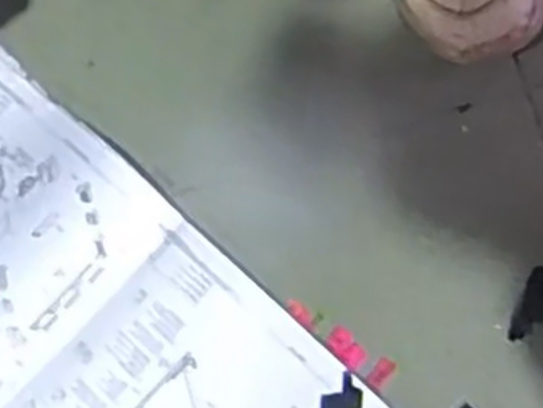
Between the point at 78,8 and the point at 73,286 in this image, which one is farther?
the point at 78,8

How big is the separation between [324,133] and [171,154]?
0.117 m

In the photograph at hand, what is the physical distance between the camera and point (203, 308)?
27.98 inches

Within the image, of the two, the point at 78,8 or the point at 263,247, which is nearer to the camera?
the point at 263,247

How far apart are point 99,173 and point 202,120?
88 mm

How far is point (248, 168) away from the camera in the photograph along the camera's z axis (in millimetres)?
755

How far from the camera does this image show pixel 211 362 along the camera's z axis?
0.701m

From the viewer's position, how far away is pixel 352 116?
747 millimetres

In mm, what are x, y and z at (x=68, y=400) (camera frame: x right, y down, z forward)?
(-136, 132, 705)

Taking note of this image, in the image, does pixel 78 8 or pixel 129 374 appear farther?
pixel 78 8

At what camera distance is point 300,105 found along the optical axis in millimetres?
756

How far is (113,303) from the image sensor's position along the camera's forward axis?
0.718m

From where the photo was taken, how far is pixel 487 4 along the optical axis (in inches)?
27.62

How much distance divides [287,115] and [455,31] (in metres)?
0.136

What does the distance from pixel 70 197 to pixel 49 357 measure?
0.111m

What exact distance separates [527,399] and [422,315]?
8.9 centimetres

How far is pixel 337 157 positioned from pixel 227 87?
102 millimetres

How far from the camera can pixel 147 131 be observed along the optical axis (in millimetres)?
787

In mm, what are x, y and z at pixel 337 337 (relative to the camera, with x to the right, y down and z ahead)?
(45, 91, 701)

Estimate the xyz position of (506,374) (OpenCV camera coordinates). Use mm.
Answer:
(154, 112, 666)

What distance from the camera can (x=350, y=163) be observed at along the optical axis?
0.740 m
